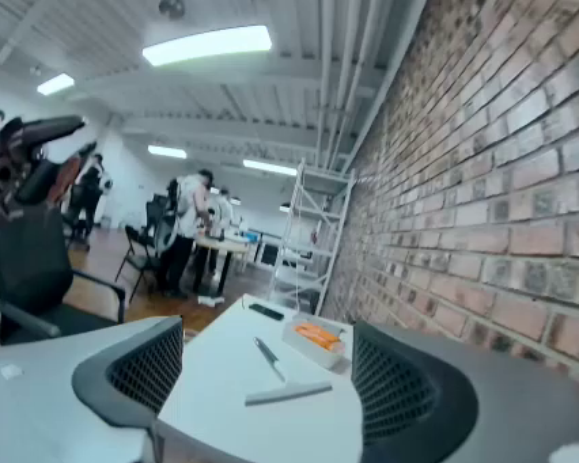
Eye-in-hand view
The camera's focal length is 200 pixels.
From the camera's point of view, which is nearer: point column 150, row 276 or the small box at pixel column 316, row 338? The small box at pixel column 316, row 338
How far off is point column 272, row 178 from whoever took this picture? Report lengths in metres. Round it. 4.6 m
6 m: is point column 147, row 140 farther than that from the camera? No
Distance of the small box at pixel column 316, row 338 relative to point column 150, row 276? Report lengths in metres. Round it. 2.6 m
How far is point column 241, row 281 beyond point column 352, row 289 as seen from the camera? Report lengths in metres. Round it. 2.2 m
